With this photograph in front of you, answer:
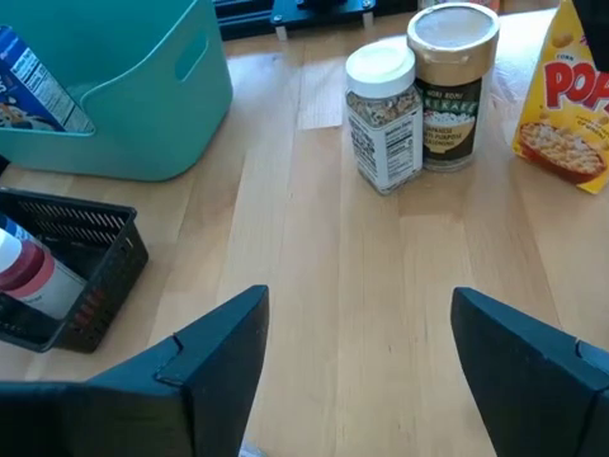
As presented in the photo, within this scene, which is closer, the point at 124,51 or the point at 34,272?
the point at 34,272

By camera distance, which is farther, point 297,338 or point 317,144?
point 317,144

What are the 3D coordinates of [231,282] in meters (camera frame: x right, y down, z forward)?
(-0.056, 0.042, 0.320)

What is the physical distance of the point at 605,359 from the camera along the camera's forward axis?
64mm

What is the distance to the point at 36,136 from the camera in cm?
37.1

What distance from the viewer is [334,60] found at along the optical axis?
46.5 cm

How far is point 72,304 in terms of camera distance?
303 millimetres

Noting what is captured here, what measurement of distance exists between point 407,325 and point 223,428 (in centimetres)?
21.4

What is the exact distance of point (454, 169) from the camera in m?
0.332

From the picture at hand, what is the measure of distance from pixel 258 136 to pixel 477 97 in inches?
8.44

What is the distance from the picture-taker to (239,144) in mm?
412

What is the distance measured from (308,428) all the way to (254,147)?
0.260 metres

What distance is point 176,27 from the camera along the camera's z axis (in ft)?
1.073

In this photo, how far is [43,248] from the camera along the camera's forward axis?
32.7 centimetres

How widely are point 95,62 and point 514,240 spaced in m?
0.513

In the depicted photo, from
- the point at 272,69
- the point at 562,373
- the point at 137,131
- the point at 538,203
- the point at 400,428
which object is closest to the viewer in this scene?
the point at 562,373

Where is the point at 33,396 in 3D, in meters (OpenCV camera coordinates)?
(-0.023, 0.015, 0.036)

